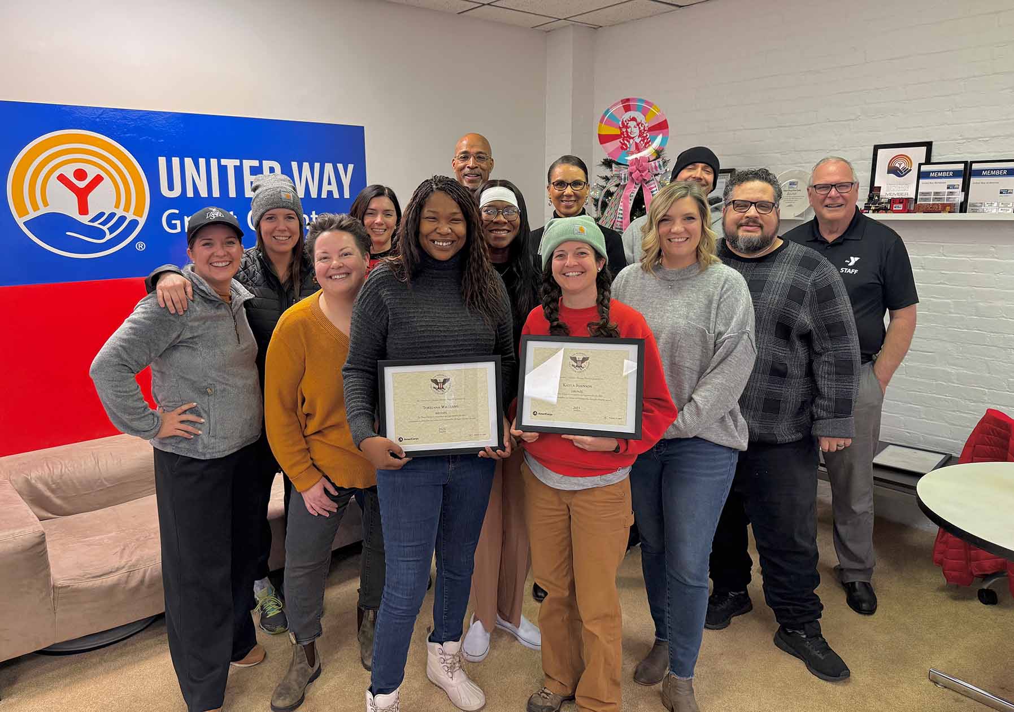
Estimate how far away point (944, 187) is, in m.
3.717
